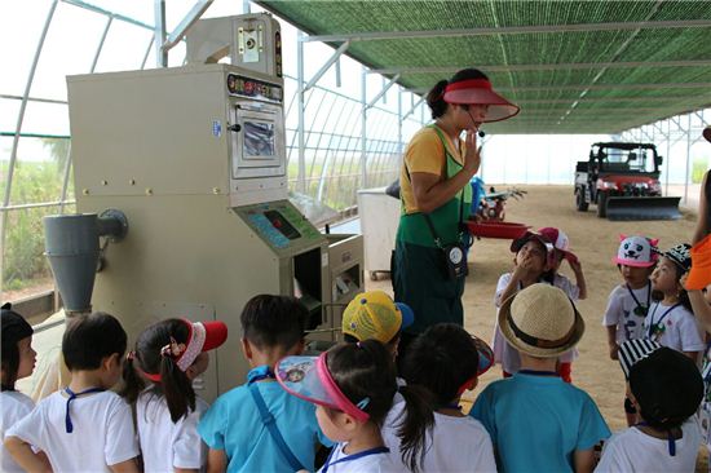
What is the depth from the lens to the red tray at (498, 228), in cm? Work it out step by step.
Opposite edges: (467, 228), (528, 230)
Physical span parallel to the image plane: about 28.5 cm
Span in the image = sqrt((528 - 467)^2 + (230 - 228)^2) = 61 px
Focal length: about 620 px
Distance = focal length * physical span / span in the image = 620 * 28.5 / 61 = 289.7 cm
